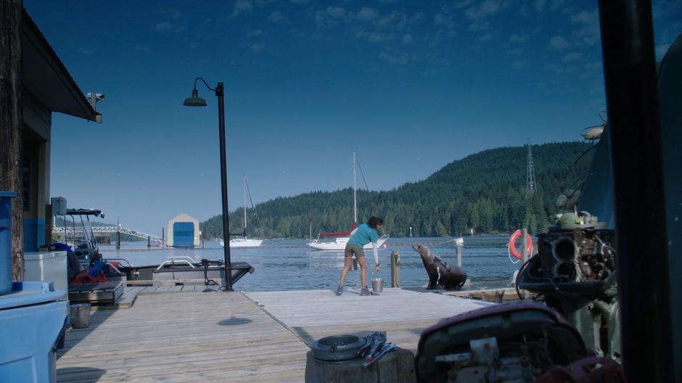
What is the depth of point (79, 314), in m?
6.277
